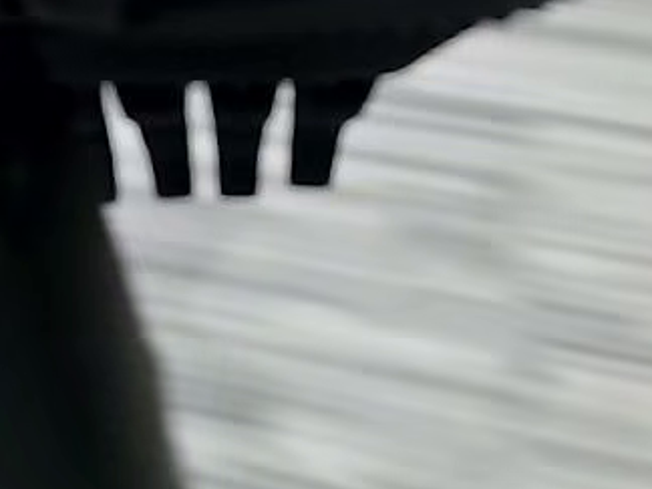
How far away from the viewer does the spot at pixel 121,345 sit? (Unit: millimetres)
75 mm from the camera.
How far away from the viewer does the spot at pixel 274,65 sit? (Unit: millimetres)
74 mm from the camera.
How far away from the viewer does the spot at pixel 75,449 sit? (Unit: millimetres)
71 mm from the camera.
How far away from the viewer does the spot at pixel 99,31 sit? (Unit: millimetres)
60 mm from the camera.
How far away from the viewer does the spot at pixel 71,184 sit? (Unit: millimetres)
63 mm from the camera.
